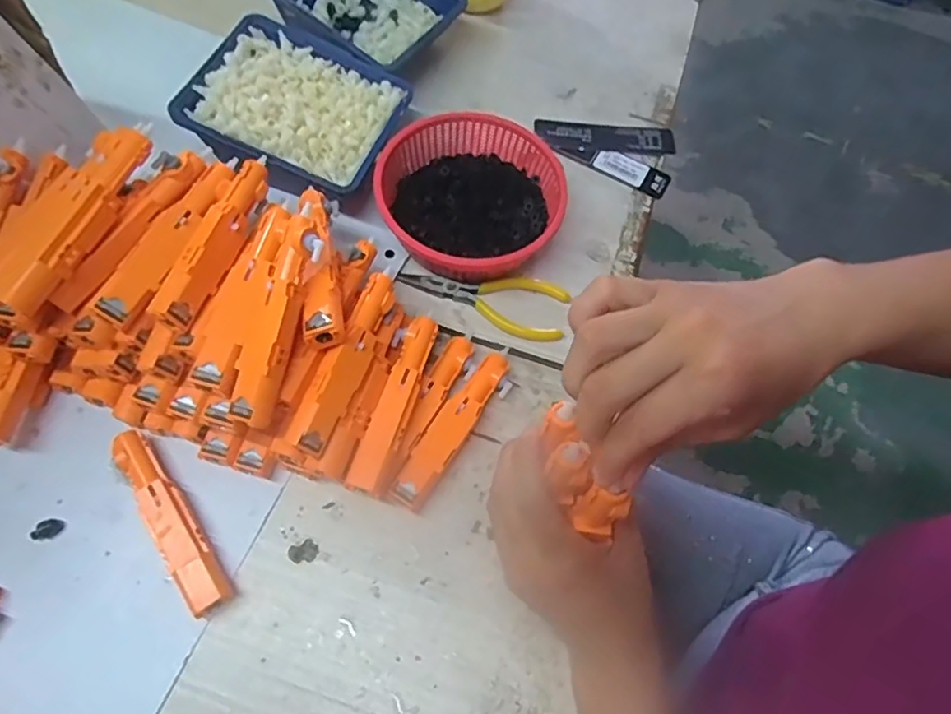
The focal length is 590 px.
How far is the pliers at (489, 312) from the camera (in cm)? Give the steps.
Edge pixels: (398, 276), (563, 337)
Physical size across the line of sight ≈ 12.8 cm
Size in pixels = √((563 - 398)² + (337 - 276)²) = 176 px
Distance = focal length × physical size / size in pixels = 590 × 12.8 / 176 = 42.9 cm
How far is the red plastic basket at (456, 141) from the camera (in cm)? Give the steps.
Edge pixels: (373, 196), (568, 196)
Physical size across the line of sight ≈ 14.6 cm
Size in pixels = 568 - 373 = 195 px
Distance = focal length × physical size / size in pixels = 590 × 14.6 / 195 = 44.2 cm
